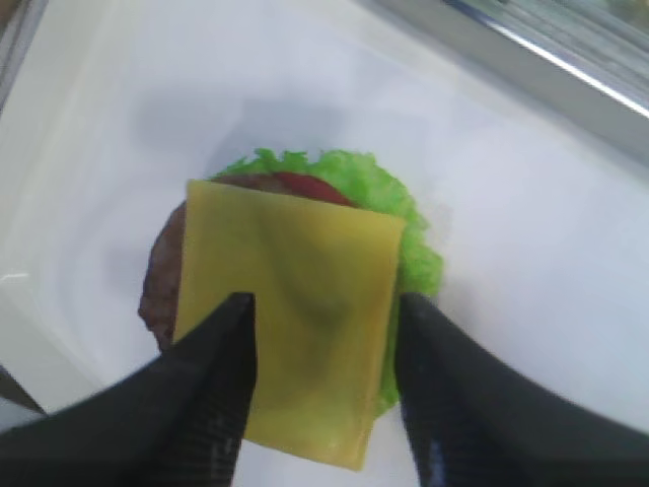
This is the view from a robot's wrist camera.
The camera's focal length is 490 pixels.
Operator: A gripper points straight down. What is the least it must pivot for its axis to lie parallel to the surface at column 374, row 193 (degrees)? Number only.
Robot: 82
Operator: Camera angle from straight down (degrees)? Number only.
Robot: 22
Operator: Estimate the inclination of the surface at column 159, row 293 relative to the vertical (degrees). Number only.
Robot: 89
